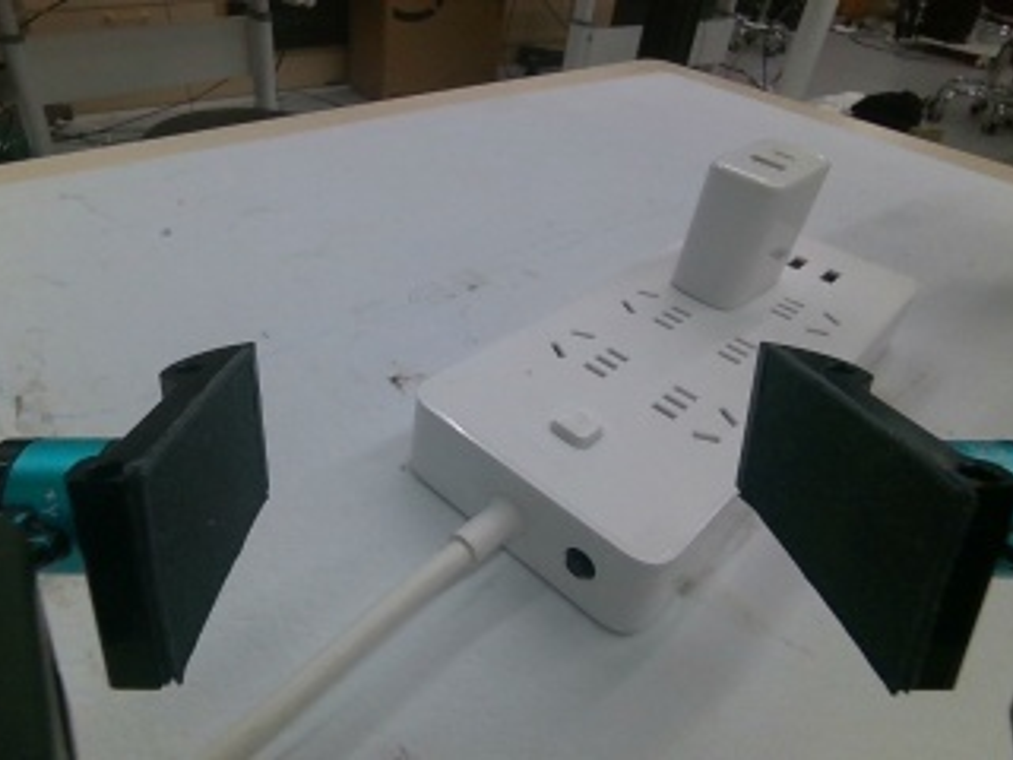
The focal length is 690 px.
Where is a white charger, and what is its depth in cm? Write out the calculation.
Position in the image: (761, 182)
Edges: (708, 301), (781, 143)
Size in the image = √((781 - 708)² + (301 - 143)²) = 174 px
Physical size ≈ 6.1 cm
Depth = focal length · physical size / size in the image = 690 · 6.1 / 174 = 24.2 cm
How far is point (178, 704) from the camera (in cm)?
15.5
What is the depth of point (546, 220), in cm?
36.9
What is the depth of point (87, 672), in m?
0.159
